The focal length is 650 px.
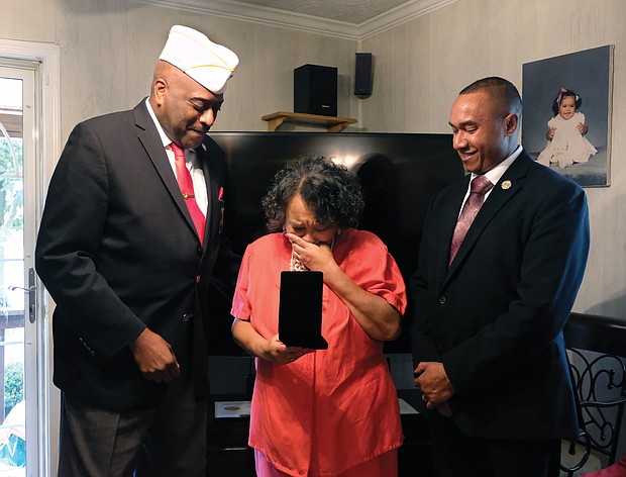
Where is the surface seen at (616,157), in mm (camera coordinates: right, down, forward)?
(1198, -321, 2559)

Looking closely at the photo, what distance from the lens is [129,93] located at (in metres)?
3.40

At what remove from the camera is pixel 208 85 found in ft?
5.79

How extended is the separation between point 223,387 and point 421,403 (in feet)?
3.71

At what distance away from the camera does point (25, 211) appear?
3.22 m

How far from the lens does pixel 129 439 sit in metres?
1.73

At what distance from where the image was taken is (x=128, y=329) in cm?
163

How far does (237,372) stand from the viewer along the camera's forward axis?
139 inches

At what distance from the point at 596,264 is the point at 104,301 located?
1999 millimetres

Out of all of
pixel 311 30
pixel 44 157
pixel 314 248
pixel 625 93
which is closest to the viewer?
pixel 314 248

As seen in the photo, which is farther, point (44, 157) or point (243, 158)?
point (44, 157)

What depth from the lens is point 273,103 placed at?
384 cm

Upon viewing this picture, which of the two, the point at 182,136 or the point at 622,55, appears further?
the point at 622,55

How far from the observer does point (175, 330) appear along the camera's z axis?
1.77 metres

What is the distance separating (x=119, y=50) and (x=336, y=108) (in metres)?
1.26

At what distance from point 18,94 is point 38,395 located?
151 centimetres

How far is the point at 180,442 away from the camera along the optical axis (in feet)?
6.00

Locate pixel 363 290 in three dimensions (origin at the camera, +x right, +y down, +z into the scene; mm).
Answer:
(137, 139, 1737)

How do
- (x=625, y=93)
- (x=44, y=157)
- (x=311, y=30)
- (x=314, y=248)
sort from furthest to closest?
(x=311, y=30) → (x=44, y=157) → (x=625, y=93) → (x=314, y=248)

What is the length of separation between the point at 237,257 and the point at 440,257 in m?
0.74

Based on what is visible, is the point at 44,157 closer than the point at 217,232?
No

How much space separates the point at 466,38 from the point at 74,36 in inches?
77.9

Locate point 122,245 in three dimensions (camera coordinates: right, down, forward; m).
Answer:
(-0.50, 0.02, 1.69)
